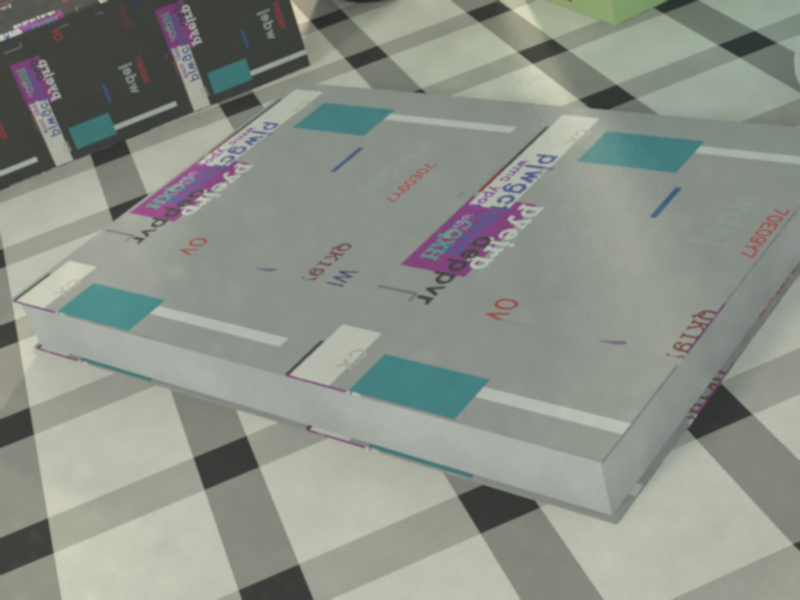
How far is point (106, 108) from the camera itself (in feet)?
1.85

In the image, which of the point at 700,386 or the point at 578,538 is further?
the point at 700,386

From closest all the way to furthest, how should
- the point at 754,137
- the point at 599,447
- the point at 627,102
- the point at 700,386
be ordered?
the point at 599,447 → the point at 700,386 → the point at 754,137 → the point at 627,102

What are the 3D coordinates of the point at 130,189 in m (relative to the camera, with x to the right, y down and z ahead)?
(-0.107, -0.044, 0.533)

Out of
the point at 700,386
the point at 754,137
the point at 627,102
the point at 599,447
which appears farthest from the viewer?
the point at 627,102

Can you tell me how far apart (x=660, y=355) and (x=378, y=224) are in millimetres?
119

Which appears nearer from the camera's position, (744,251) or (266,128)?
(744,251)

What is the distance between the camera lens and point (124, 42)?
1.821 feet

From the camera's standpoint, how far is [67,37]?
545 mm

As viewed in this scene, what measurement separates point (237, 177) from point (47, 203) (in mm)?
111

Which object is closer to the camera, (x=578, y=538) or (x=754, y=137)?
(x=578, y=538)

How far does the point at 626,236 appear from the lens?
14.86 inches

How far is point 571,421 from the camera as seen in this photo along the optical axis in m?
0.32

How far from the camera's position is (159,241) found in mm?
445

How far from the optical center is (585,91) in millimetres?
504

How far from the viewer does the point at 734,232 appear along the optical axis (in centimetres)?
36.6

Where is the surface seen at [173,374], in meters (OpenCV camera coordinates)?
(-0.068, 0.022, 0.405)

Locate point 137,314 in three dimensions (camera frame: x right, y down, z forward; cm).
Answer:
(-8.0, 0.4, 40.9)

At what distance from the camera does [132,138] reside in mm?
574

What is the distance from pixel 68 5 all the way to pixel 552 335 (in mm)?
297

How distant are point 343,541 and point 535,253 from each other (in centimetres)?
10.2

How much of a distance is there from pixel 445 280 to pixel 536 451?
7.8cm

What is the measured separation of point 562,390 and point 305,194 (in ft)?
0.49
